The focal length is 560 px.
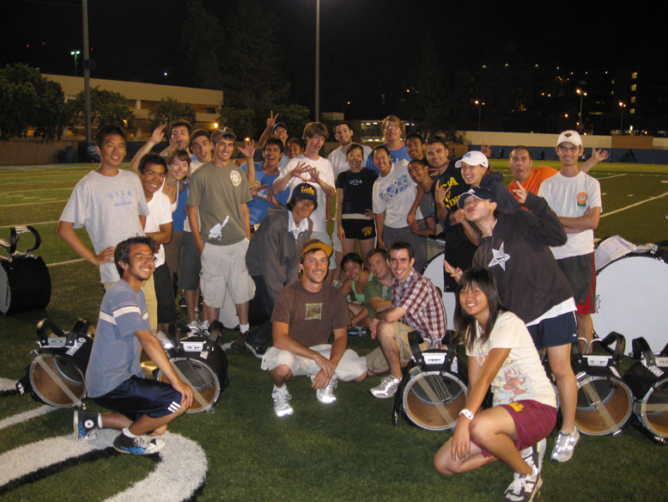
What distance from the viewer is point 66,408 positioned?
14.3 ft

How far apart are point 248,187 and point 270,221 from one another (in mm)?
820

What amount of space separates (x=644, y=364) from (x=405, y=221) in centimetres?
324

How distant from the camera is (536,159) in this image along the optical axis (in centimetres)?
5322

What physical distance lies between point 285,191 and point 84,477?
4.24 meters

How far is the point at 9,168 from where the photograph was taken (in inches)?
1232

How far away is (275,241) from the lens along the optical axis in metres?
5.22

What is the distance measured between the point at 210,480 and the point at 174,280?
356cm

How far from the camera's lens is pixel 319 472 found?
353 cm

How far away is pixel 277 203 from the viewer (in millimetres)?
6511

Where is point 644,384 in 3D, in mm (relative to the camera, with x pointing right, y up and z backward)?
(2074, -892, -3738)

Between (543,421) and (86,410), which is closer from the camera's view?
(543,421)

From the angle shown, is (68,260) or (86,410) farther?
(68,260)

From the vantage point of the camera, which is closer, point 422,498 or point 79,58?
point 422,498

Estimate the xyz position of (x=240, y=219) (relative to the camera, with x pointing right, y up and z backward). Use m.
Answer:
(-0.96, 0.32, -5.75)

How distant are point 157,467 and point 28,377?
1.38 metres

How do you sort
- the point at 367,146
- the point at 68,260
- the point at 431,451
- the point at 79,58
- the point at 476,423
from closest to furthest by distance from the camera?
the point at 476,423, the point at 431,451, the point at 367,146, the point at 68,260, the point at 79,58

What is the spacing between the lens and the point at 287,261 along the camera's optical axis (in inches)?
210

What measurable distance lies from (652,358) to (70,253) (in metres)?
9.58

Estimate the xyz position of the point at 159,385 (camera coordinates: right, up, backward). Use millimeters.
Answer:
(-1153, -887, -3678)

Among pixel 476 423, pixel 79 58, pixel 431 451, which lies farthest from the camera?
pixel 79 58

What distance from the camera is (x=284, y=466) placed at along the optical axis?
360cm

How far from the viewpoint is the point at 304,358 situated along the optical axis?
4355 mm
